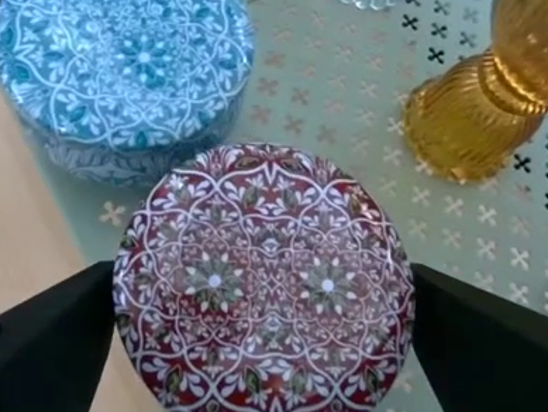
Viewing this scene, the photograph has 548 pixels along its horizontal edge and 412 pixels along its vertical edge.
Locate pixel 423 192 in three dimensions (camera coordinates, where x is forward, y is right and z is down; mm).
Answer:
(148, 46, -4)

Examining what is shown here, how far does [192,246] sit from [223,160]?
0.059 ft

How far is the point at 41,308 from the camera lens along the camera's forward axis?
7.4 cm

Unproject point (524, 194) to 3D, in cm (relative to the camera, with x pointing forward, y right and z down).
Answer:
(15.4, 7.9, -0.4)

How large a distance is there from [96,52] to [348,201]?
6.1cm

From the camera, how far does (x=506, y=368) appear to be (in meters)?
0.08

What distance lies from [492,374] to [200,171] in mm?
61

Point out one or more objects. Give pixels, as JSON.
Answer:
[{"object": "blue mosaic holder", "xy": [126, 51]}, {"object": "stand", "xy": [338, 81]}]

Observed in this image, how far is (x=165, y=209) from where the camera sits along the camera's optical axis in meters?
0.08

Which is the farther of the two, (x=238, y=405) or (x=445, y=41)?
(x=445, y=41)

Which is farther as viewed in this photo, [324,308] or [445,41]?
[445,41]

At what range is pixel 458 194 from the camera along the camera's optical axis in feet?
0.49

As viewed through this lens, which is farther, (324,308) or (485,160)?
(485,160)

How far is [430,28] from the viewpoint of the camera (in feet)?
0.56

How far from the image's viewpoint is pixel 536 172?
15.8 cm

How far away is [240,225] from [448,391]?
52 mm

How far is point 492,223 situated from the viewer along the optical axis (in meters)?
0.15

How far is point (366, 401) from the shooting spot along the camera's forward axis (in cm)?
7.8
